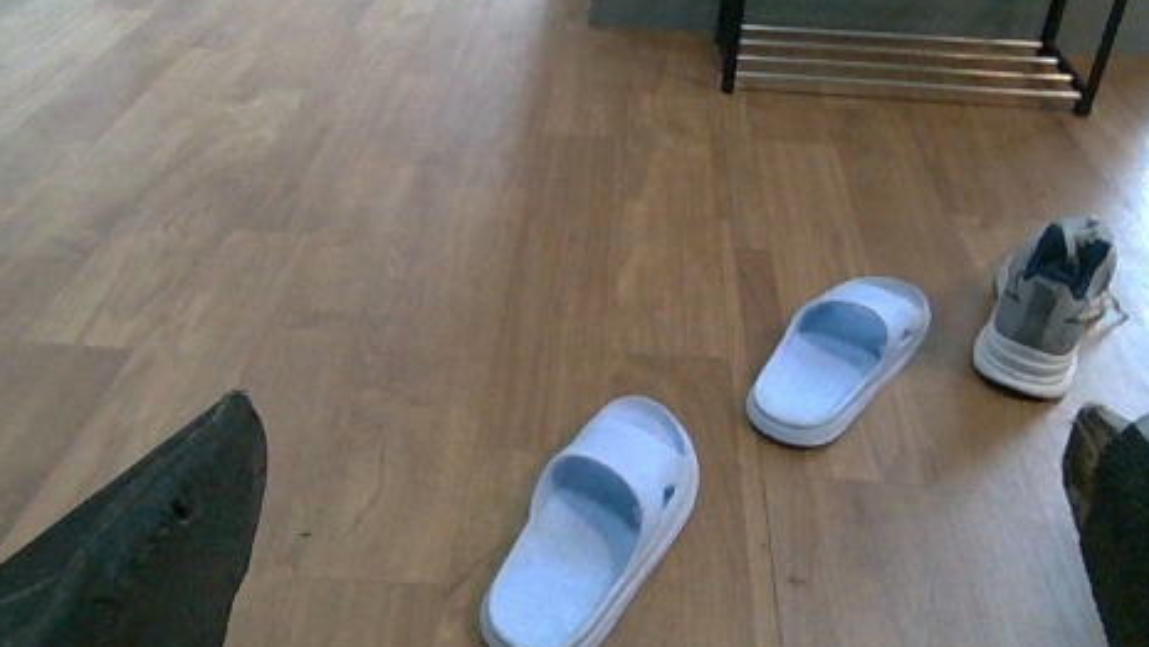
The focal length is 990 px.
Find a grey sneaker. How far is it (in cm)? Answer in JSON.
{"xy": [1053, 280], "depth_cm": 81.5}
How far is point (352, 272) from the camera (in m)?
0.97
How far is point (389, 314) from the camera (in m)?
0.92
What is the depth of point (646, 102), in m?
1.31
